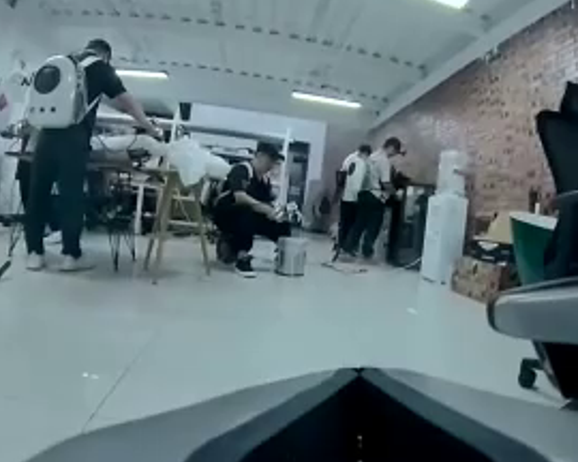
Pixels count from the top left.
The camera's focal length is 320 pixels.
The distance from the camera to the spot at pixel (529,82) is 2.118 meters.
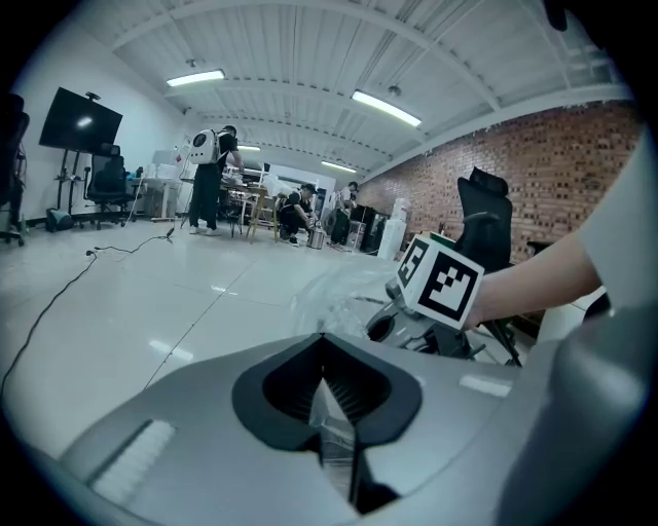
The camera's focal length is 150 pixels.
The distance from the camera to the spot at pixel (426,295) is 0.121 meters.
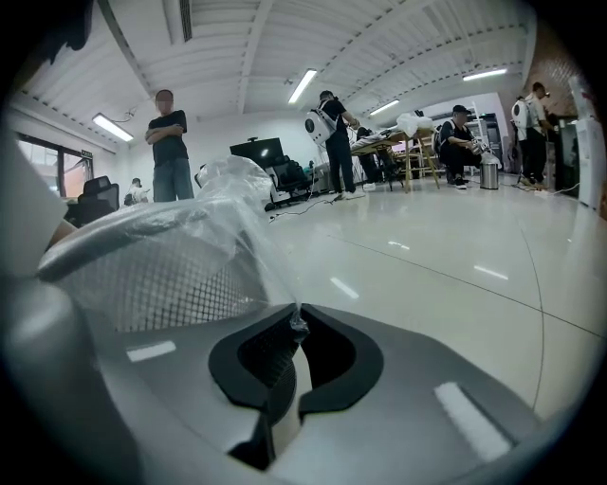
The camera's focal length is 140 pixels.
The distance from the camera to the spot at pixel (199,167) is 2.876 meters.
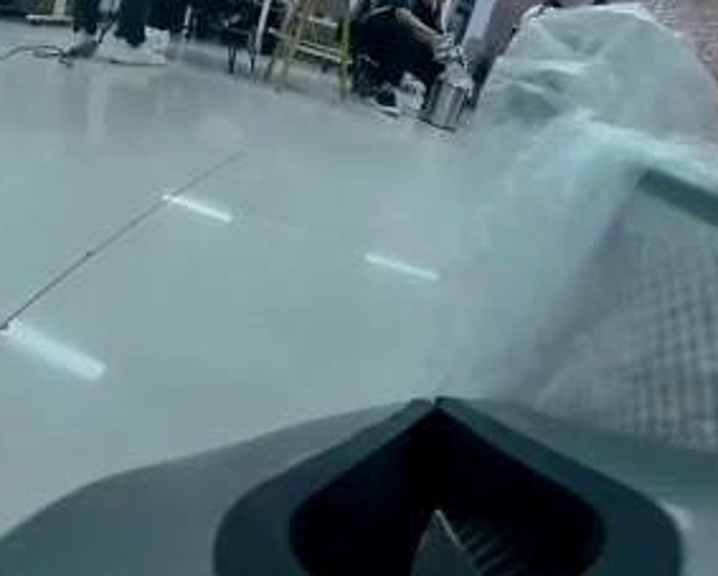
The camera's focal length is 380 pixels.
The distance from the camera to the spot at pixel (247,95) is 1.480 meters.
